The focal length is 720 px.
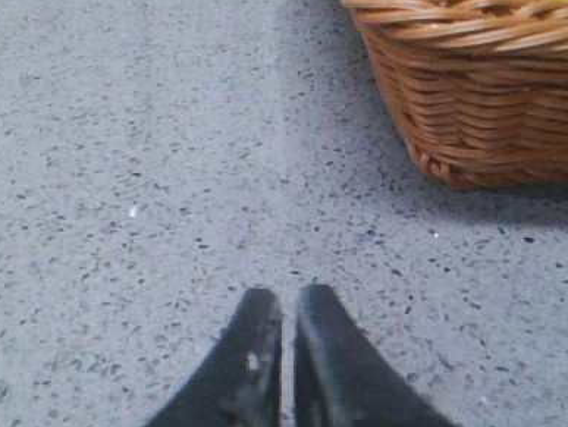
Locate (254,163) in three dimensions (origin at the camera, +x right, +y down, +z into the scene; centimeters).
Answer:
(-1.0, -1.6, 23.3)

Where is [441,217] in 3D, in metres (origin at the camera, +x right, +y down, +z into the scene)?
(0.046, 0.001, 0.214)

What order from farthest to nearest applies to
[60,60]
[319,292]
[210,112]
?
[60,60], [210,112], [319,292]

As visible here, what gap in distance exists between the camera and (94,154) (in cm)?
23.3

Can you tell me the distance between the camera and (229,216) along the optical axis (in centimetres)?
21.1

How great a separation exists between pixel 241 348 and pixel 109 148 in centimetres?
15.5

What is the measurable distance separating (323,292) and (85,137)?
15.4 centimetres

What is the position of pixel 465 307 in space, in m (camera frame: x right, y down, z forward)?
(0.046, 0.024, 0.186)

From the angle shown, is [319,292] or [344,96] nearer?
[319,292]

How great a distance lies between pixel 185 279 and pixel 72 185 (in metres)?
0.055

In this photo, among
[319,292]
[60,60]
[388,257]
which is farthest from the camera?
[60,60]

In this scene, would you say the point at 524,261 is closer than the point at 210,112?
Yes

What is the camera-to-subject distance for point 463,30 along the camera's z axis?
0.162m

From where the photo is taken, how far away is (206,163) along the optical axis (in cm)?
23.2

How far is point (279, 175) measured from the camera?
229mm

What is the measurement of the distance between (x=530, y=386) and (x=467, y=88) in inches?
2.91

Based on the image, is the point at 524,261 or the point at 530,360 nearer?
the point at 530,360

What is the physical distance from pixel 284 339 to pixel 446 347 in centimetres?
3.9

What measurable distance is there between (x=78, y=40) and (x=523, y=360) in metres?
0.219

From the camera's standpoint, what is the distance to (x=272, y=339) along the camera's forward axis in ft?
0.327

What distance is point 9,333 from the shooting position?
0.174m

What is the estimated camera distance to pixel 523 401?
164mm

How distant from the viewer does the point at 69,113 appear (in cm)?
25.3
